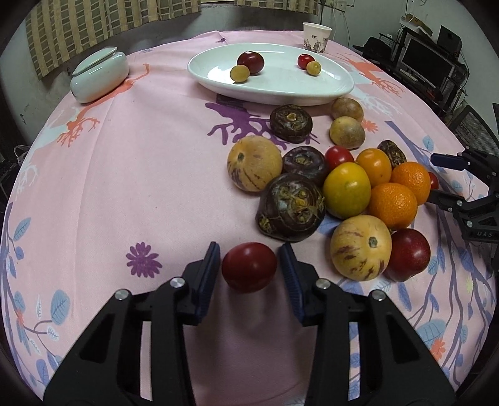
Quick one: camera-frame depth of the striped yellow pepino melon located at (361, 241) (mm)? Around 99 mm
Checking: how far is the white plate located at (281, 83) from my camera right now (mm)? Around 243 mm
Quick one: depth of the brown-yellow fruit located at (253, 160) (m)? Around 0.126 m
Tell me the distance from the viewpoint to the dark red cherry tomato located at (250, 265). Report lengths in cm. Around 9.8 cm
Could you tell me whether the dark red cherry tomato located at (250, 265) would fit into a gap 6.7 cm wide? Yes
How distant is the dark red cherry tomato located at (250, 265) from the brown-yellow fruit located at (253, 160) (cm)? Around 6.8 cm
